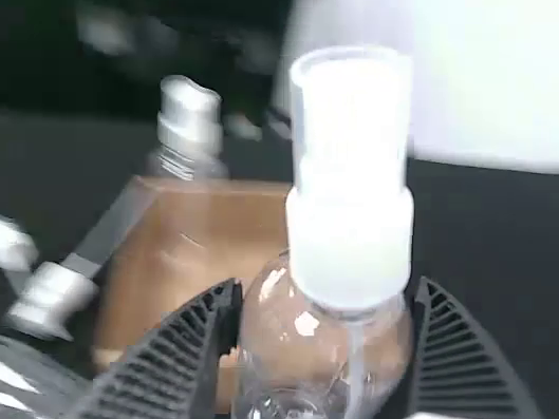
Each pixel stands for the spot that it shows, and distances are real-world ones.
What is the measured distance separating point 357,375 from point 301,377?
0.044ft

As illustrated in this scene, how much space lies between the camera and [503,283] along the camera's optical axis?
0.38 meters

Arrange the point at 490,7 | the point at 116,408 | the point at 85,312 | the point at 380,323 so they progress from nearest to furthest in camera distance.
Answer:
the point at 116,408 < the point at 380,323 < the point at 85,312 < the point at 490,7

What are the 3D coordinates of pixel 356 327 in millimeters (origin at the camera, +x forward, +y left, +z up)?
(108, -17, -27)

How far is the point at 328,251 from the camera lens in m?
0.10

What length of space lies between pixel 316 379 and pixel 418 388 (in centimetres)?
3.3

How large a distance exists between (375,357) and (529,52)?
0.68 meters

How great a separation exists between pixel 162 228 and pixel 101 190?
0.07 m

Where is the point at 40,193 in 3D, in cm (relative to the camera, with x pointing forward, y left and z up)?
(38.6, 18.9, 1.3)

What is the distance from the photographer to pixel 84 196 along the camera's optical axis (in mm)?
389

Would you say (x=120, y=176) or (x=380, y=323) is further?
(x=120, y=176)

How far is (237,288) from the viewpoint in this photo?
128 mm

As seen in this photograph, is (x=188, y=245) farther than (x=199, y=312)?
Yes

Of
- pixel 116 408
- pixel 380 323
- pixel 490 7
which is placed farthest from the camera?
pixel 490 7

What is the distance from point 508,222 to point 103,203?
13.85 inches

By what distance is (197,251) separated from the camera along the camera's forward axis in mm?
363

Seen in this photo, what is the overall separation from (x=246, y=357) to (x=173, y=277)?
230 mm

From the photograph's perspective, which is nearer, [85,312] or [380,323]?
[380,323]

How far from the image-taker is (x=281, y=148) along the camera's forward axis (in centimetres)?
46.7

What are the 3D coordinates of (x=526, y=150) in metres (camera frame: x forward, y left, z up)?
(0.704, -0.365, 0.087)

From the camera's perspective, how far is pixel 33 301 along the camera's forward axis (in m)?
0.30

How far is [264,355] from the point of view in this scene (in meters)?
0.12

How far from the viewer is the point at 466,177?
477 millimetres
